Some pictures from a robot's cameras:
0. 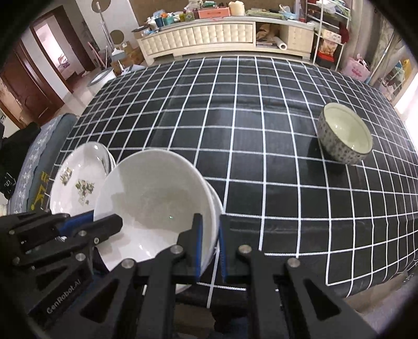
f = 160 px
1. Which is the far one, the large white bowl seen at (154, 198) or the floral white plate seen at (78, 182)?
the floral white plate
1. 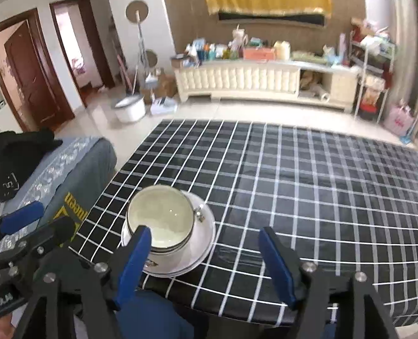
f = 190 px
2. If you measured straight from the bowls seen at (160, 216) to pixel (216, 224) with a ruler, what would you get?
approx. 5.6 inches
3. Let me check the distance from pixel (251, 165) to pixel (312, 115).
approx. 51.7 inches
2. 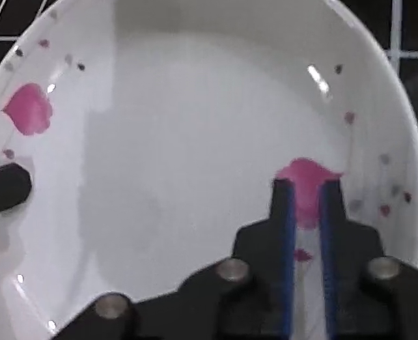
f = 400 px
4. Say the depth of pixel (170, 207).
approx. 5.9 inches
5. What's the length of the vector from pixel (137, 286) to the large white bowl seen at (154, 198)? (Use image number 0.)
approx. 4.1 inches
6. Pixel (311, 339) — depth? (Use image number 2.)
approx. 4.5 inches
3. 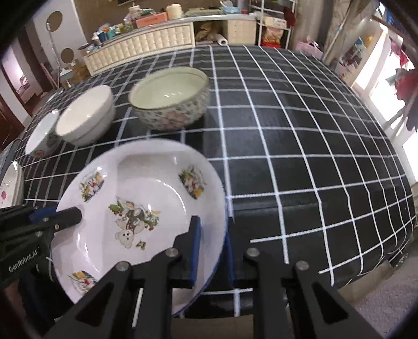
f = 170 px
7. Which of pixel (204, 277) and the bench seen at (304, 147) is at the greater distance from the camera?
the bench seen at (304, 147)
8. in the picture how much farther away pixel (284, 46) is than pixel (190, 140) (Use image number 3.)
approx. 38.3 inches
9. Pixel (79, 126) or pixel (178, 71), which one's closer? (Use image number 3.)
pixel (79, 126)
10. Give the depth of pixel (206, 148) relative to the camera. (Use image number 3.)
approx. 7.6 inches
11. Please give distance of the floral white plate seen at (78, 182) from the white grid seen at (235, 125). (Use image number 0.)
approx. 12.1 inches
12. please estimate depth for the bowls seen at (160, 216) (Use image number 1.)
approx. 10.8 inches
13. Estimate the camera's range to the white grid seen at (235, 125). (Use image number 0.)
approx. 9.9 inches
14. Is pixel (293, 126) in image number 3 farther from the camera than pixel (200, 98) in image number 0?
nope
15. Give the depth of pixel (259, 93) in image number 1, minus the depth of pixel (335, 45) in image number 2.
58.5 inches
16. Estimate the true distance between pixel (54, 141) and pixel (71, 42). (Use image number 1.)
approx. 142.1 inches
